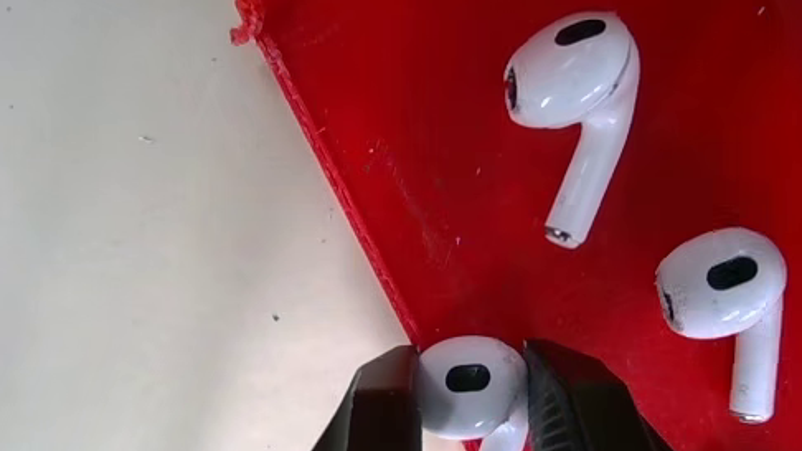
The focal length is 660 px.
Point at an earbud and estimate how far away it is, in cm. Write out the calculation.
Pixel: (571, 75)
Edge pixels: (572, 15), (572, 246)
Size in the image = 246 - 15 = 231 px
Real size ~ 3.2 cm
Depth = focal length * real size / size in the image = 660 * 3.2 / 231 = 9.1 cm
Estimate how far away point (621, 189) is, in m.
0.102
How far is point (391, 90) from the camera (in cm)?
10.0
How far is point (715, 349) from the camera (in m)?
0.108
